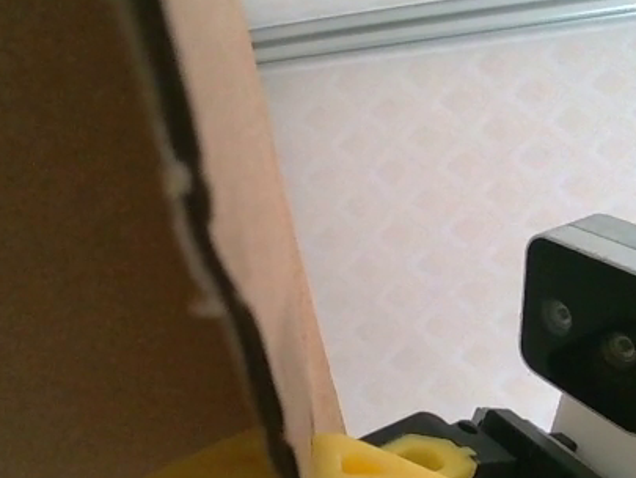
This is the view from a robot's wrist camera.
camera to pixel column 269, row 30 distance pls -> ~65.9 cm
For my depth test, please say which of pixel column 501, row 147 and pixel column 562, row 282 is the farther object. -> pixel column 501, row 147
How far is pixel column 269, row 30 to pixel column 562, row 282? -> ~56.9 cm
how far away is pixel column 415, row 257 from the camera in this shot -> ~64.8 cm
